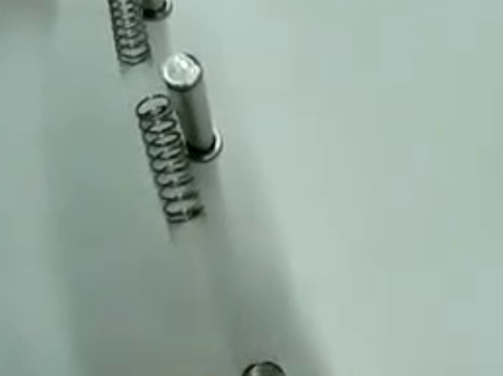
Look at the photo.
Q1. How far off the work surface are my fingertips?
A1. 2.1 cm

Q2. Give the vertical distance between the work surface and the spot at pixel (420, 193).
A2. 0.0 cm

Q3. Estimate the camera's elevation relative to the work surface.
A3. 15.8 cm

